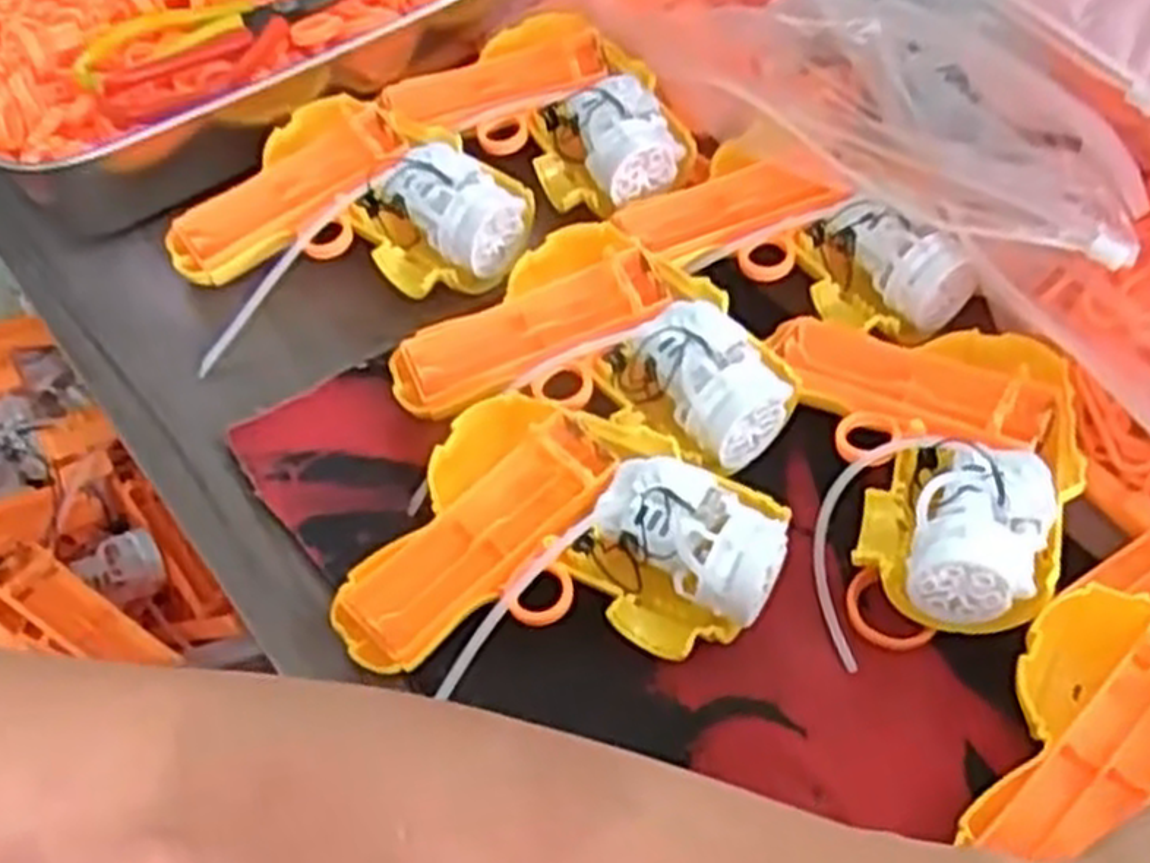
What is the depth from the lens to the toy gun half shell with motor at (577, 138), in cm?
53.2
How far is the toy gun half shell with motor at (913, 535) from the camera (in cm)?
41.8
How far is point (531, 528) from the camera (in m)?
0.377
